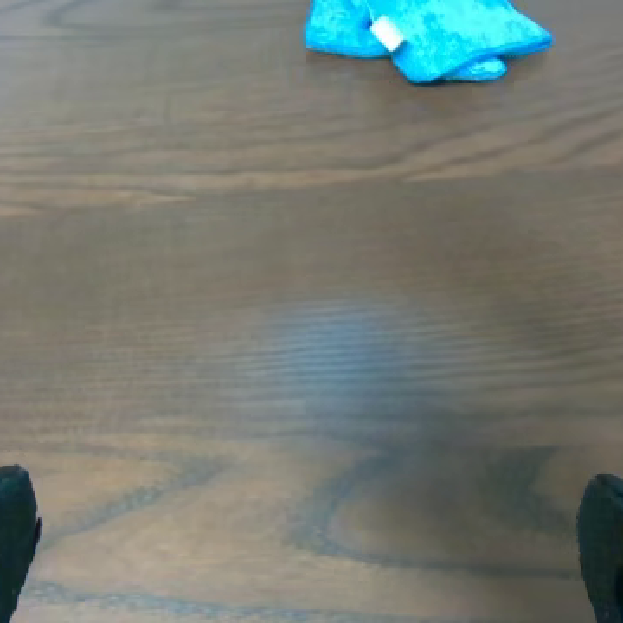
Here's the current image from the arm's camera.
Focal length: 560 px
Centering the claw on the blue cloth at pixel x=462, y=33 means moving it 11.0cm right and 8.4cm up.
The forward distance from the fingertips along the gripper's pointing direction to the blue cloth at pixel x=462, y=33 is 36.2cm.
